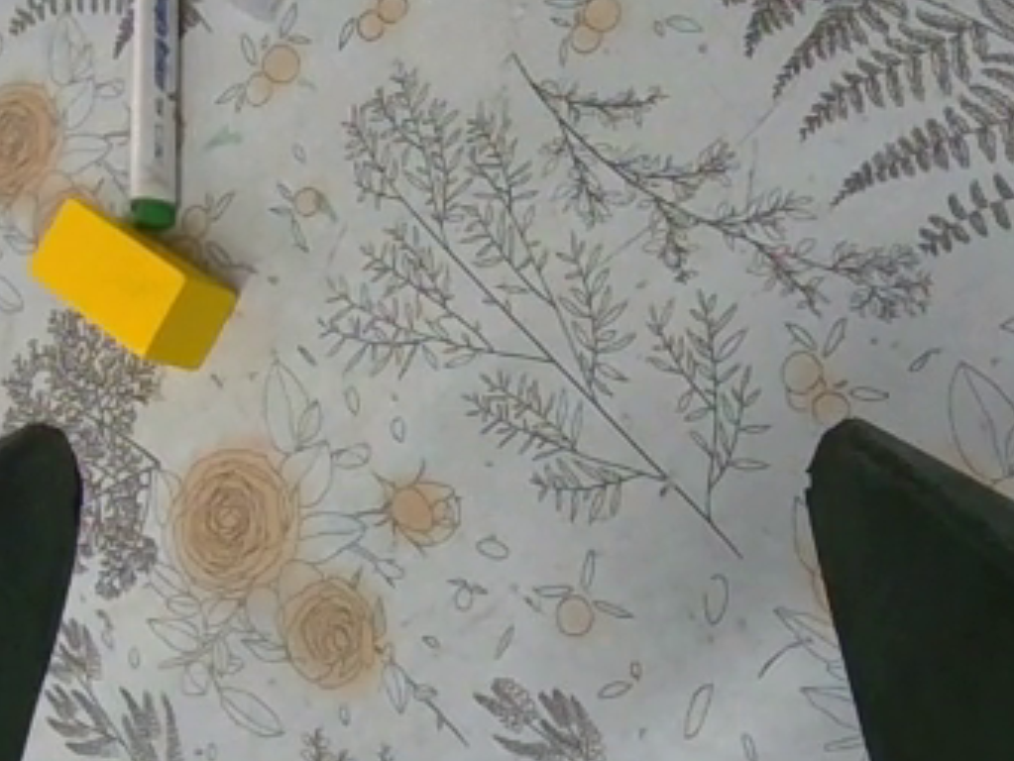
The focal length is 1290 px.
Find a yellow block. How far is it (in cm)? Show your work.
Pixel: (126, 283)
Opposite edges: (45, 238), (211, 337)
Apparent span = sqrt((211 - 45)^2 + (337 - 238)^2) = 193 px
True span ≈ 5.4 cm
Depth = focal length * true span / apparent span = 1290 * 5.4 / 193 = 36.1 cm
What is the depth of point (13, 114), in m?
0.406
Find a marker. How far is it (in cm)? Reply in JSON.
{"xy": [162, 164], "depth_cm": 36.8}
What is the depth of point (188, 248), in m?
0.368
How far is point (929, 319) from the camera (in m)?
0.283
